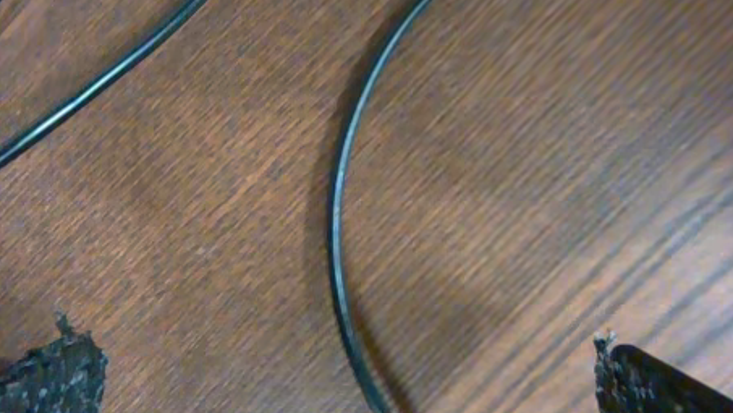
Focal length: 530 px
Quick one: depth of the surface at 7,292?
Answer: I'd estimate 126 millimeters.
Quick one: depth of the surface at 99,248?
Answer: I'd estimate 124 millimeters.
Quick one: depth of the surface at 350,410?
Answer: I'd estimate 125 millimeters.
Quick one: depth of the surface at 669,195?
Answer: I'd estimate 118 millimeters.
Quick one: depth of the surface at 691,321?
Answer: I'd estimate 120 millimeters.
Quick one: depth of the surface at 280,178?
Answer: I'd estimate 121 millimeters.
